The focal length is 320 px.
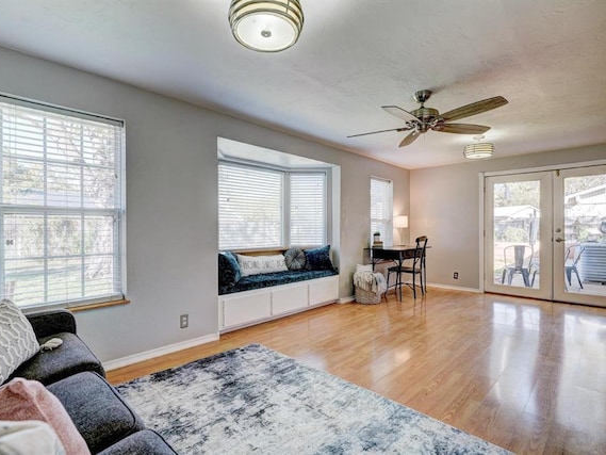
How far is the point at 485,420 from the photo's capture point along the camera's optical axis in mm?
1968

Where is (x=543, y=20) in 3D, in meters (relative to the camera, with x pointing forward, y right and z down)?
(1.91, 1.41, -1.21)

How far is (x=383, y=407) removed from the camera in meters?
2.07

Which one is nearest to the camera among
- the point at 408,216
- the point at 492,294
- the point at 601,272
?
the point at 601,272

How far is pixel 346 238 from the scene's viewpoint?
5.01 m

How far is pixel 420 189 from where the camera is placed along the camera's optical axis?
648 centimetres

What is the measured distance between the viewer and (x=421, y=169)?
646cm

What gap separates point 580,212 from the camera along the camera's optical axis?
482 cm

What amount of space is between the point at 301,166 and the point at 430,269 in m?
3.39

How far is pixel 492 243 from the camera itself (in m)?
5.64

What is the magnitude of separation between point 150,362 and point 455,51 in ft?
11.1

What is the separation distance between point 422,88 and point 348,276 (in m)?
3.02

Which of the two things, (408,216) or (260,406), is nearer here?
(260,406)

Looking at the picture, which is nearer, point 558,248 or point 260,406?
point 260,406

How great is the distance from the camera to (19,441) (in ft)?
1.53

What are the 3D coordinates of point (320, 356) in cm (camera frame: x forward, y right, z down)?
(288, 15, 117)

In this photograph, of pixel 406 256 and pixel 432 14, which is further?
pixel 406 256

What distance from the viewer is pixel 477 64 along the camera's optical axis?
240 cm

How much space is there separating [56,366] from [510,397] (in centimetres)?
276

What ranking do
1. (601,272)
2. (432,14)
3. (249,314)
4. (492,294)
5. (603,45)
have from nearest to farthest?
(432,14) < (603,45) < (249,314) < (601,272) < (492,294)

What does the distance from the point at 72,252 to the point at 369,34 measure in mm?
2677

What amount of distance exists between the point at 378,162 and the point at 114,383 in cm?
493

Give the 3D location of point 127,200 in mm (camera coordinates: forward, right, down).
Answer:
(2640, -1505, -228)
